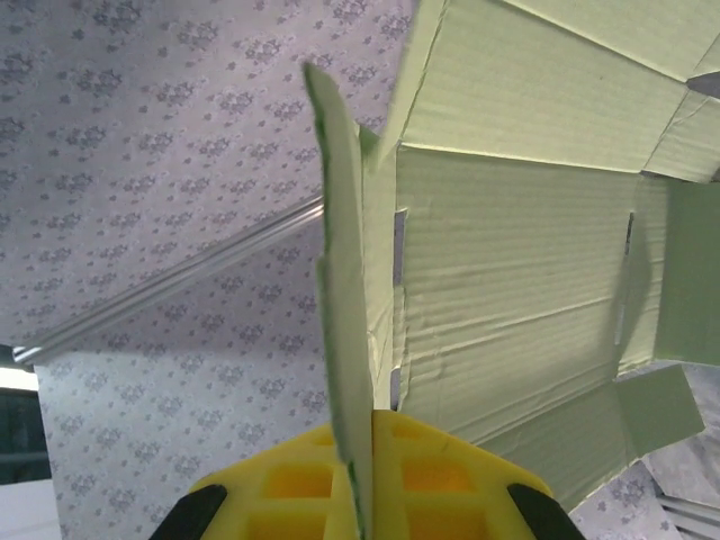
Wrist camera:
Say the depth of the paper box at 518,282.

8.9 in or so.

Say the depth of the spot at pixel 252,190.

32.1 in or so.

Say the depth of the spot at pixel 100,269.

31.8 in or so.

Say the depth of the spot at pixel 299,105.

27.3 in or so.

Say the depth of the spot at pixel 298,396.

31.6 in or so.

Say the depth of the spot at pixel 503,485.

2.5 in or so.

